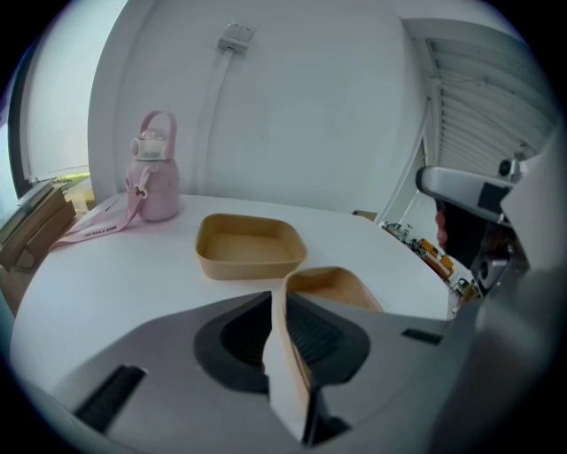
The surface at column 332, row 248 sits 13.3 inches from the camera.
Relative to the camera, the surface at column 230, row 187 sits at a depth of 17.7 inches.
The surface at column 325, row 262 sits 11.2 inches from the camera.
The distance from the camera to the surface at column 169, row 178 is 7.7 inches.
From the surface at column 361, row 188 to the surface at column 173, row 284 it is 44.6 inches.
